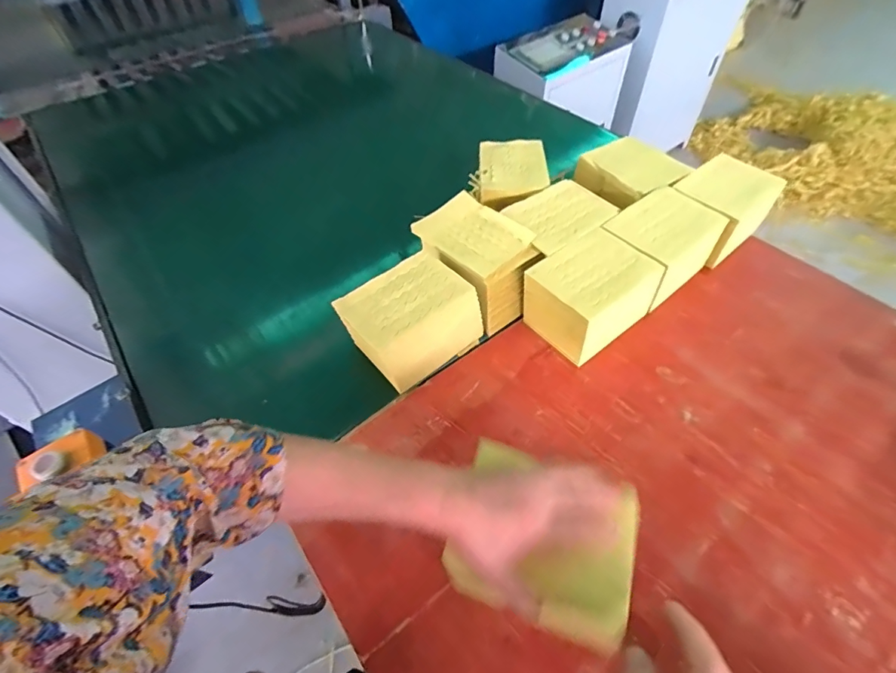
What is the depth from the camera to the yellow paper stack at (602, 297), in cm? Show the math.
Edges: (539, 336), (642, 253)
Actual size parallel to the image plane ≈ 19.7 cm
Size in pixels = √((642 - 539)² + (336 - 253)²) = 132 px
Focal length ≈ 440 px
Distance = focal length · actual size / size in pixels = 440 · 19.7 / 132 = 65.7 cm
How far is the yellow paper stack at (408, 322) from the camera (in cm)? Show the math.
Edges: (361, 352), (467, 281)
Actual size parallel to the image plane ≈ 18.3 cm
Size in pixels = √((467 - 361)² + (352 - 281)²) = 128 px
Distance = focal length · actual size / size in pixels = 440 · 18.3 / 128 = 62.9 cm
